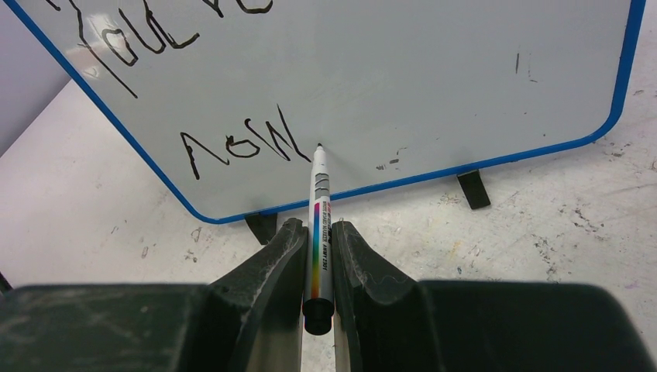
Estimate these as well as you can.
Question: What's the distance from my viewpoint to the whiteboard at (465, 77)?
A) 4.4 in
B) 7.2 in
C) 2.6 in
D) 1.6 in
Answer: B)

Question: How far does the camera sit from the marker at (319, 201)?
A) 6.3 in
B) 10.6 in
Answer: A)

Question: Find the distance between the spot at pixel (599, 95) and the camera.
A) 3.4 in
B) 7.1 in
Answer: B)

Question: Which one is deeper in the image, the spot at pixel (31, 53) or the spot at pixel (646, 173)?
A) the spot at pixel (31, 53)
B) the spot at pixel (646, 173)
Answer: A)

Question: Give me the direct distance from the whiteboard at (465, 77) to the spot at pixel (599, 95).
A) 1.3 in
B) 2.9 in
Answer: B)

